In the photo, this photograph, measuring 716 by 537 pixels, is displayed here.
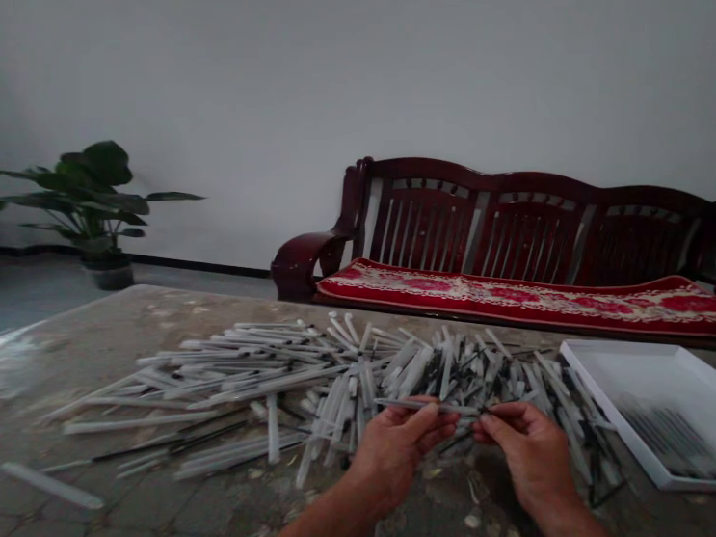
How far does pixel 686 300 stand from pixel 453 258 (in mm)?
1029

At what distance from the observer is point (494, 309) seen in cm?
90.2

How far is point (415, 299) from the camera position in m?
0.982

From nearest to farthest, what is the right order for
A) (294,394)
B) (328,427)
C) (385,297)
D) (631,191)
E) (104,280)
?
1. (328,427)
2. (294,394)
3. (385,297)
4. (631,191)
5. (104,280)

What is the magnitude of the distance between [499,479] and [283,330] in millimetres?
447

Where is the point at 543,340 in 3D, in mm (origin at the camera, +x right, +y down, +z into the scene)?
(388, 204, 566)

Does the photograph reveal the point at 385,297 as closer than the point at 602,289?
Yes

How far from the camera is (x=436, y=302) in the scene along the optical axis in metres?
0.961

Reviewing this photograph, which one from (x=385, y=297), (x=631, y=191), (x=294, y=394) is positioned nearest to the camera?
(x=294, y=394)

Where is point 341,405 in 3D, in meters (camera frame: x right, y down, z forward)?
(-0.020, 0.240, 0.412)

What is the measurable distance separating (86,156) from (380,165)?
4.001 feet

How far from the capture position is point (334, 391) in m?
0.440

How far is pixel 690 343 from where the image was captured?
2.385 ft

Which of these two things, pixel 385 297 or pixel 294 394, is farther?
pixel 385 297

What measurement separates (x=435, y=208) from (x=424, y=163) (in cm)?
25.8

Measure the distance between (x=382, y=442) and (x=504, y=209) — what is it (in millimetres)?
1329

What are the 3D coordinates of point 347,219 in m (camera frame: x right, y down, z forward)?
(-0.036, -0.299, 1.461)

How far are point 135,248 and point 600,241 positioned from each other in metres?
2.231

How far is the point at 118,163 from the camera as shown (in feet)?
5.339

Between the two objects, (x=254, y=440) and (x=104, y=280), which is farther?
(x=104, y=280)

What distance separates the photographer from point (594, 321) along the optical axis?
32.84 inches

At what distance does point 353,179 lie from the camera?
1.384 m

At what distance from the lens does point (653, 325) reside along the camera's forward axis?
811 mm
